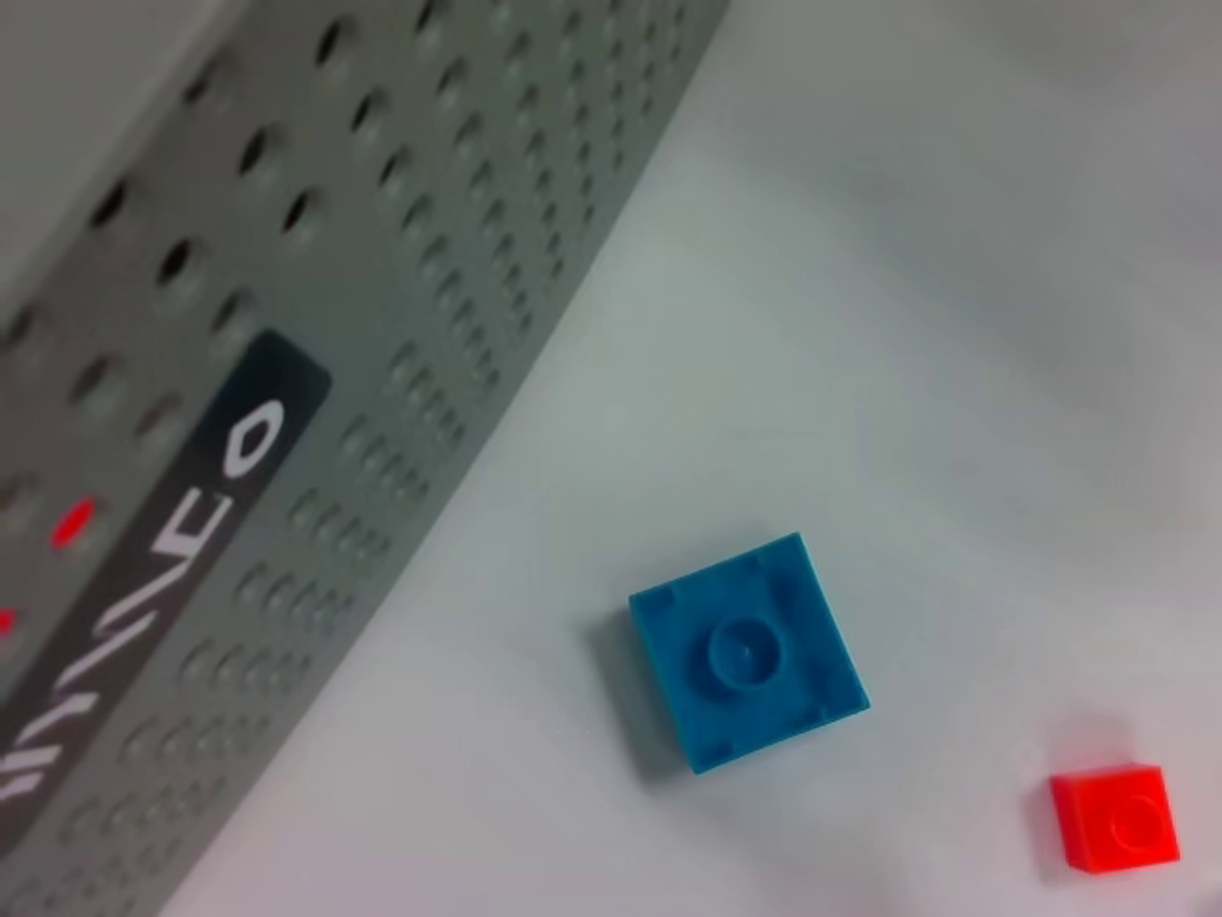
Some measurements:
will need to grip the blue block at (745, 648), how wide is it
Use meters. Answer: About 0.031 m
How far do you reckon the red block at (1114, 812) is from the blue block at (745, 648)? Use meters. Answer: About 0.065 m
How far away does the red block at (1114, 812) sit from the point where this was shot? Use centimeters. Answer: About 19.3 cm
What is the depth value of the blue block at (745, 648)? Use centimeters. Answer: About 20.1 cm
